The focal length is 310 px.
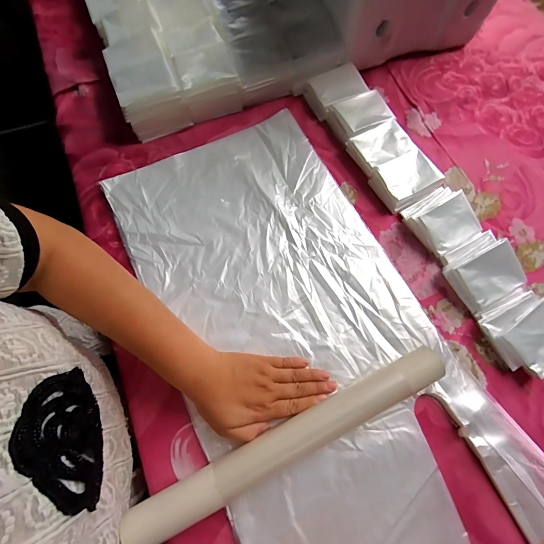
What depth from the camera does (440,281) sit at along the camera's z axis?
415 millimetres

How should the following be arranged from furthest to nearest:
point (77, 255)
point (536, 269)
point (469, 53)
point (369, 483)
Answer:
point (469, 53)
point (536, 269)
point (369, 483)
point (77, 255)

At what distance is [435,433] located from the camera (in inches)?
13.89

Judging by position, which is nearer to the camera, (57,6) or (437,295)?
(437,295)

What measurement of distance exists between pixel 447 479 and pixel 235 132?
54.5 cm

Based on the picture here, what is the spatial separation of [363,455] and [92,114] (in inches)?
25.60

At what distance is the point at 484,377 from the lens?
0.371 metres

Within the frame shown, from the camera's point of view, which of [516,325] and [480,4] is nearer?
[516,325]

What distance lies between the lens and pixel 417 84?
531 mm

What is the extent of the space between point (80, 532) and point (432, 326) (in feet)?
1.299

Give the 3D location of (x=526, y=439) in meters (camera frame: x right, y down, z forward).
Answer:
(0.256, 0.169, 0.308)

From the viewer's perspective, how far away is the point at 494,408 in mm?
331

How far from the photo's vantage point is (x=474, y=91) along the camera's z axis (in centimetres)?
52.5

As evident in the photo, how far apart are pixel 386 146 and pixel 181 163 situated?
31.3 cm

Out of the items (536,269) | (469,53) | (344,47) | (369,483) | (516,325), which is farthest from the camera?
(469,53)

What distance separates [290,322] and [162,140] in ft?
1.161

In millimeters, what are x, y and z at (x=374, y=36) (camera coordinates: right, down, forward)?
(162, -374, 484)

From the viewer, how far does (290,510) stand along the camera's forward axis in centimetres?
31.6

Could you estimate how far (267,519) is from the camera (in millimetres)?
312

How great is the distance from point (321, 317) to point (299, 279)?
0.191 feet

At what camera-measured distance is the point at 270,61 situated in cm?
47.4

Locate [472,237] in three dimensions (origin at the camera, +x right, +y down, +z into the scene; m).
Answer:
(0.279, -0.048, 0.425)
